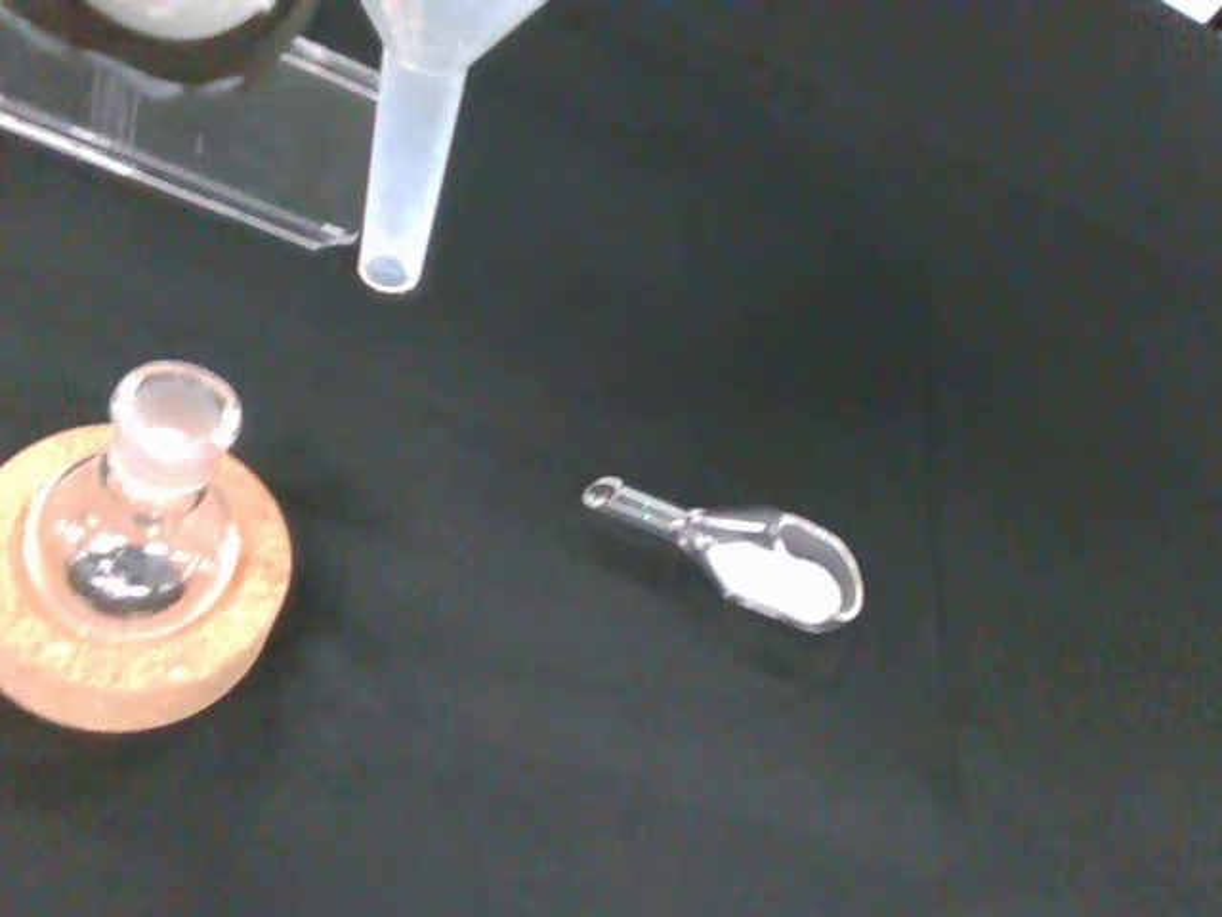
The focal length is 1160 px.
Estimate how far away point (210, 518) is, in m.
0.298
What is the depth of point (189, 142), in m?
0.422
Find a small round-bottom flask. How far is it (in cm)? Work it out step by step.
Position in the image: (128, 539)
Edges: (68, 626), (237, 399)
Apparent size = √((237 - 68)² + (626 - 399)²) = 283 px
True size ≈ 7.2 cm
Distance from the camera = focal length · true size / apparent size = 1160 · 7.2 / 283 = 29.5 cm
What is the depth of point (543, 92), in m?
0.525
